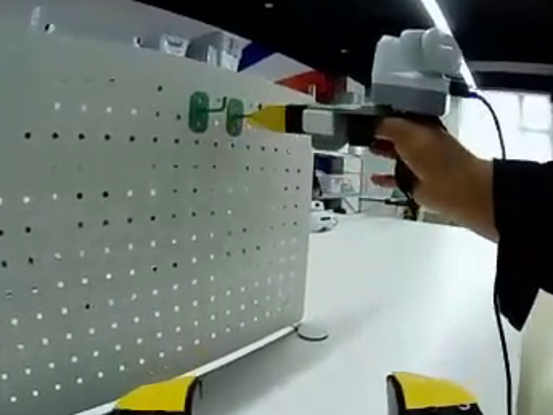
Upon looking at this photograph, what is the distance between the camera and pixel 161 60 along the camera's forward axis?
0.306 m

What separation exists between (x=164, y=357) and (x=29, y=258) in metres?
0.191

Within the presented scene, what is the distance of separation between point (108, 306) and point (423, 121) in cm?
33.2

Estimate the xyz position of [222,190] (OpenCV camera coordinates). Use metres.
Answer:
(-0.062, -0.020, 0.390)

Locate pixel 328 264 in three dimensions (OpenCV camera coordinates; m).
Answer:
(0.147, 0.161, 0.943)

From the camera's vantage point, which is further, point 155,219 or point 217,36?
point 217,36

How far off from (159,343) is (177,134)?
0.226 m

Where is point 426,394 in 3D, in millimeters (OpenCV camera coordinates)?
(45, 56, 84)

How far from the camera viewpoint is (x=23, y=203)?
22.3 centimetres

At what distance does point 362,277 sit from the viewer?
32.45 inches

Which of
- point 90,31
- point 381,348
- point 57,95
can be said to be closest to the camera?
point 57,95

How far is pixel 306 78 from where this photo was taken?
183.04 inches

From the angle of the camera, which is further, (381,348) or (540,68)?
(540,68)

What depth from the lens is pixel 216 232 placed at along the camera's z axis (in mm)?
390

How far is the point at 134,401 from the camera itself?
0.082 meters

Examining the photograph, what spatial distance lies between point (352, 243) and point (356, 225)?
1.366ft

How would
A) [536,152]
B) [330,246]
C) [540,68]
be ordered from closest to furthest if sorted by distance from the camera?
[330,246] < [540,68] < [536,152]

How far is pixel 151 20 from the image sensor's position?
265.2 cm

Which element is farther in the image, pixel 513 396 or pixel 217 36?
pixel 217 36

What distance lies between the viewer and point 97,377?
281 mm

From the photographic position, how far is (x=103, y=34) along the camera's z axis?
2.332 metres

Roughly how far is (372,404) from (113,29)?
309.6 centimetres

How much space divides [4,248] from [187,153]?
0.207 meters
